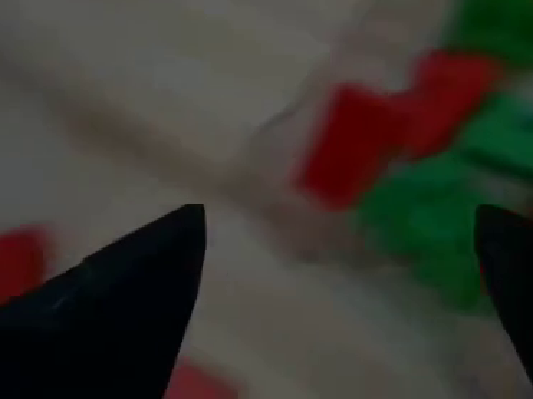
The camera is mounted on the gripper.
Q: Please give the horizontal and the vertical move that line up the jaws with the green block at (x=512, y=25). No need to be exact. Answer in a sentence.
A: Getting the TCP in line with the green block at (x=512, y=25) takes 10 cm to the right and 3 cm up.
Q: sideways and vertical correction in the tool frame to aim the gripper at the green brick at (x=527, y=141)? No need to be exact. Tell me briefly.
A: Go 11 cm to the right and 3 cm down.
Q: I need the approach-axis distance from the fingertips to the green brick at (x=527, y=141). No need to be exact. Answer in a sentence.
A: Depth-wise, along the approach, the green brick at (x=527, y=141) lies in front of the fingers by 13 cm.
